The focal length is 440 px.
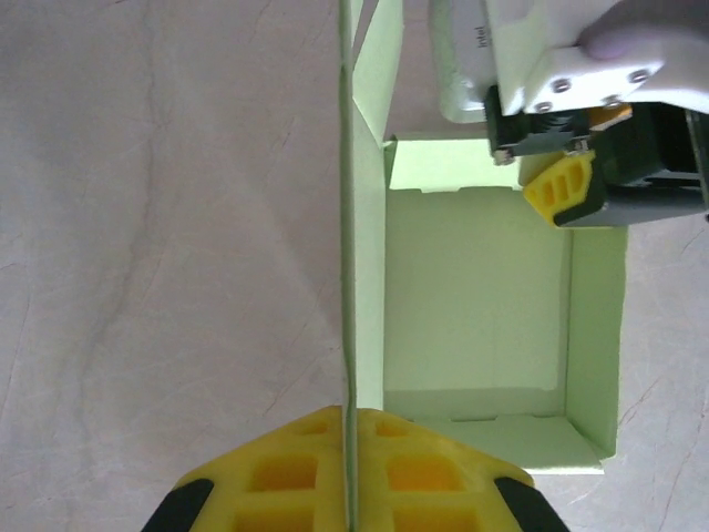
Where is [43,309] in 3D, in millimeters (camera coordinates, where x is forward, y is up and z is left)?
(255, -25, 181)

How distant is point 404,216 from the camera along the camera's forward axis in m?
0.231

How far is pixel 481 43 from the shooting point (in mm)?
100

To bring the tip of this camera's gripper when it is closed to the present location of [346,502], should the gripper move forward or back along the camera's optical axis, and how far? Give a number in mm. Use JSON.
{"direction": "back", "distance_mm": 35}

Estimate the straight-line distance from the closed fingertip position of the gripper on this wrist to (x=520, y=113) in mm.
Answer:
83

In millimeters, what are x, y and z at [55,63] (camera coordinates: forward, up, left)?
(238, 113, 162)

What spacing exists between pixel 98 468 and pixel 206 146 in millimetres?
206

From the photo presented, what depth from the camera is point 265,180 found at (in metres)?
0.237

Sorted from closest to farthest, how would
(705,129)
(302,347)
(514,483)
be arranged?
(514,483) → (705,129) → (302,347)

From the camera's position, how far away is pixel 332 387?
24.7cm

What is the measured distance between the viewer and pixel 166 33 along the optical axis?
23.2cm

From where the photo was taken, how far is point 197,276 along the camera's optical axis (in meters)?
0.246

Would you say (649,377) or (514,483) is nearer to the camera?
(514,483)

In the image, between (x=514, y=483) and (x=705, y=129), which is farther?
(x=705, y=129)

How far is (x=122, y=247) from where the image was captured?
9.74 inches

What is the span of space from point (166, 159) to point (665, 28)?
0.744 ft

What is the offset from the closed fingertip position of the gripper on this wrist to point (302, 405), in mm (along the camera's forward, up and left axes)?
(157, -44, 27)

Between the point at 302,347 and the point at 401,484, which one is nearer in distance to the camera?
the point at 401,484

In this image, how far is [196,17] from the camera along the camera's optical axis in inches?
9.05

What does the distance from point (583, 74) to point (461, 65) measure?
0.027 metres

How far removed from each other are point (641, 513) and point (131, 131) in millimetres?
355

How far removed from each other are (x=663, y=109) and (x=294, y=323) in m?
0.187

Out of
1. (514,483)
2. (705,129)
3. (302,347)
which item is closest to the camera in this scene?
(514,483)

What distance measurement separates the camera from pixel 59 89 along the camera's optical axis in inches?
9.45

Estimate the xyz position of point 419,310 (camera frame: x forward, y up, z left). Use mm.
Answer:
(236, -23, -38)

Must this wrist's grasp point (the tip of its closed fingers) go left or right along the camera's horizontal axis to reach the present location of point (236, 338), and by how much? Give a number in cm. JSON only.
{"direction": "left", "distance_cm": 6.4}

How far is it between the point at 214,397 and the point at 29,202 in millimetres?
155
